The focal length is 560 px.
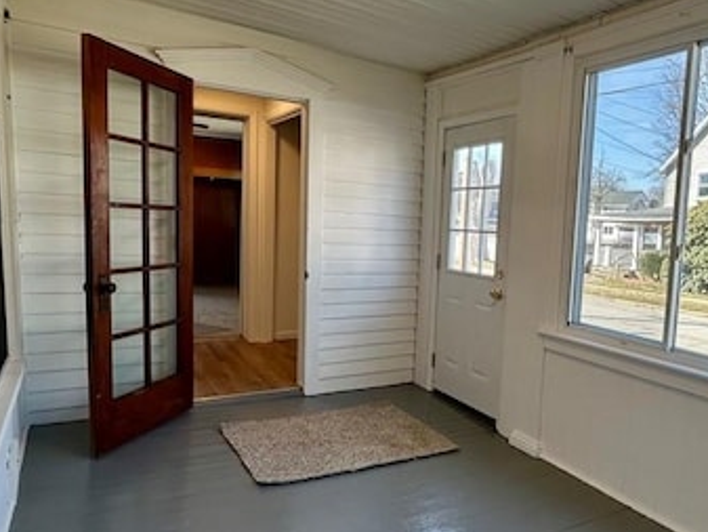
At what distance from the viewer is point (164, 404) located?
3578mm

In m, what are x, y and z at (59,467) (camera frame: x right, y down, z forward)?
(-1.42, 1.00, 2.97)

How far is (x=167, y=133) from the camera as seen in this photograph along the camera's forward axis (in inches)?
138

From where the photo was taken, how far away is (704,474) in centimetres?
222

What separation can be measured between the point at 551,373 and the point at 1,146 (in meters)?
3.13

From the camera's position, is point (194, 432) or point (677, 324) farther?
point (194, 432)

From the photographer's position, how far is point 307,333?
4.18 metres

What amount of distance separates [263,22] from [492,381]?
8.89 feet

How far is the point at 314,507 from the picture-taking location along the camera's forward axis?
2.58m

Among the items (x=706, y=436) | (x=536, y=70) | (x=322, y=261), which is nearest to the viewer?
(x=706, y=436)

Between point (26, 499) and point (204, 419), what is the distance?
114cm

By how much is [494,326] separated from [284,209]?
2715 millimetres

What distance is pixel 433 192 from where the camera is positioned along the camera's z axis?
14.0ft

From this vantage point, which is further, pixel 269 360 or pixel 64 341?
pixel 269 360

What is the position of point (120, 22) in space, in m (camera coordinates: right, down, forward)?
(-1.29, -1.38, 3.43)

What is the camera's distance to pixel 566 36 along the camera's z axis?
300 centimetres

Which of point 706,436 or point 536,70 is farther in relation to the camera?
point 536,70

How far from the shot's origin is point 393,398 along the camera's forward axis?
416 centimetres

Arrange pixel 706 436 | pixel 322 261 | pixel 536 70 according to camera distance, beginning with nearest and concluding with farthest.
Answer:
pixel 706 436 → pixel 536 70 → pixel 322 261

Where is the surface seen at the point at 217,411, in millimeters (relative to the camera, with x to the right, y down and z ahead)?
(-863, 958, 3830)

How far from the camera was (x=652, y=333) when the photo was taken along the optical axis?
8.39ft

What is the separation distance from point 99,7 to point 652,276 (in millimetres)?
3299

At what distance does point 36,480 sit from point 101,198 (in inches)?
54.0
